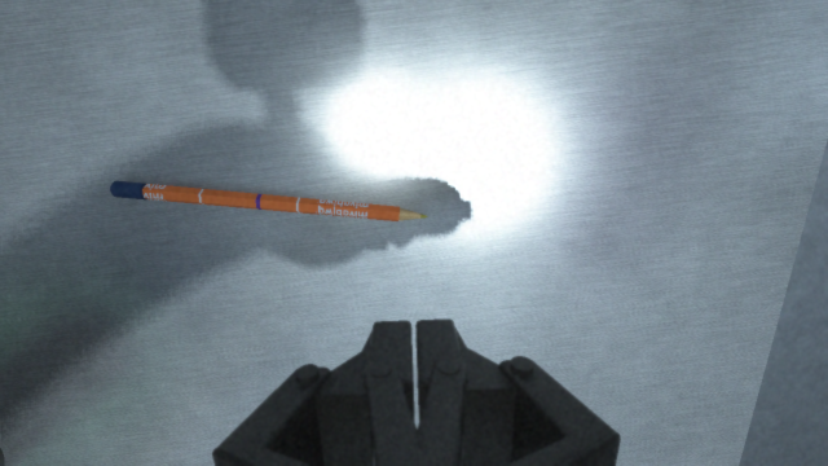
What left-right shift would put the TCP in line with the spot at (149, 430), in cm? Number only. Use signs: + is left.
+16.0
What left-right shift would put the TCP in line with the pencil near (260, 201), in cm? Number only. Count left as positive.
+7.0
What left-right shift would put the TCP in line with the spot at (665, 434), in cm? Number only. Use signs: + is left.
-17.0
